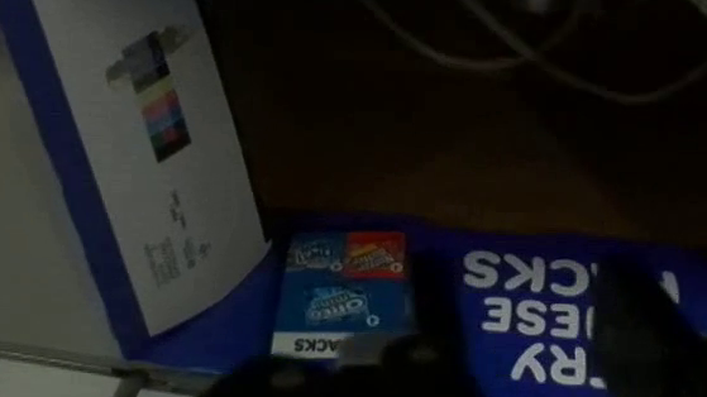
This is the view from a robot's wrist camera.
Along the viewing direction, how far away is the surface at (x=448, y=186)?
0.396 m.

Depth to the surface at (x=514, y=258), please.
0.351 m.

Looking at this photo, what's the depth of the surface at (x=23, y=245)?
0.378 m.

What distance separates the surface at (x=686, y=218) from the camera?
0.376 m.

